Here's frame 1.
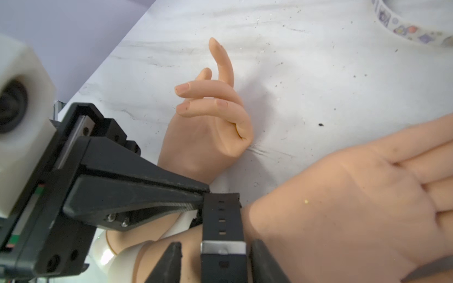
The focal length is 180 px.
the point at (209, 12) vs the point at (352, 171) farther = The point at (209, 12).
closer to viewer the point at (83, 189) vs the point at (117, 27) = The point at (83, 189).
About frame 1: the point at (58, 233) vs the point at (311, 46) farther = The point at (311, 46).
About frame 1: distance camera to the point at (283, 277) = 7 centimeters.
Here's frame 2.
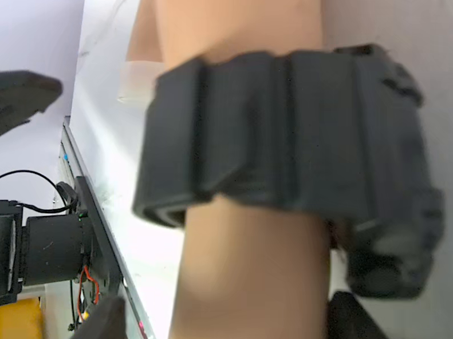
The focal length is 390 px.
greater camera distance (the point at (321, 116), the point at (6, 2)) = The point at (6, 2).
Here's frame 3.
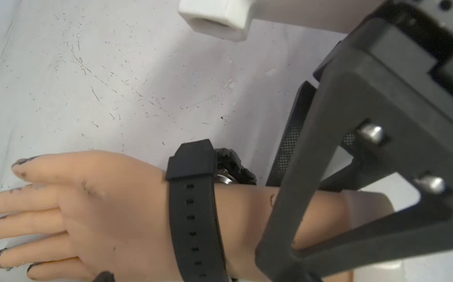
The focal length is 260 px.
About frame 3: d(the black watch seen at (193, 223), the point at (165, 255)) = 3 centimeters.
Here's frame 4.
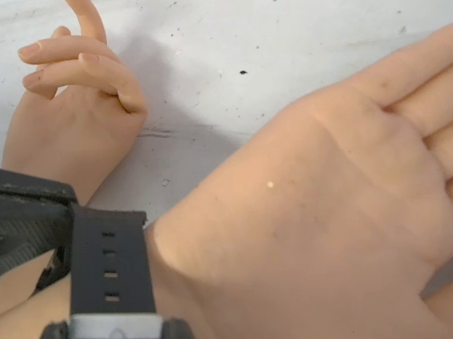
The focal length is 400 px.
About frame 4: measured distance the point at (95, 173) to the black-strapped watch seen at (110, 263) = 13 centimeters.
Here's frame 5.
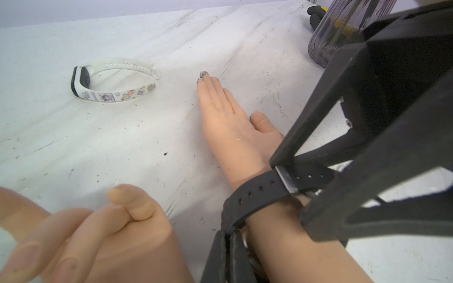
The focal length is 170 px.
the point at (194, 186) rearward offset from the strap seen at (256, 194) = 7 centimeters.
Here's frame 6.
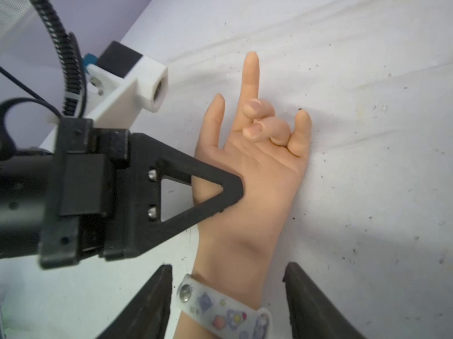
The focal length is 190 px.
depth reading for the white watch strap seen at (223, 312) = 11 centimeters.
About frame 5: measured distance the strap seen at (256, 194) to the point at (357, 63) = 8 centimeters.
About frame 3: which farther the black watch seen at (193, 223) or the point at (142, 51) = The point at (142, 51).
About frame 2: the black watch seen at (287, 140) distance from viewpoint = 8 centimeters.
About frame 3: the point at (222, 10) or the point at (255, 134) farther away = The point at (255, 134).
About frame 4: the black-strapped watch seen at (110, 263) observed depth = 10 centimeters.
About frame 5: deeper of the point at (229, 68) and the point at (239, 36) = The point at (239, 36).
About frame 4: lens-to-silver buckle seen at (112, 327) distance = 9 centimeters.
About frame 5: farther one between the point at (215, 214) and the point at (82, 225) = The point at (215, 214).
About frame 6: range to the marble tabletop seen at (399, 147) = 14 centimeters.
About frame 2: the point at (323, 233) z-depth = 10 centimeters.
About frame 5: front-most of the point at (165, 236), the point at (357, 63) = The point at (357, 63).
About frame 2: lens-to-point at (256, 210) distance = 9 centimeters.
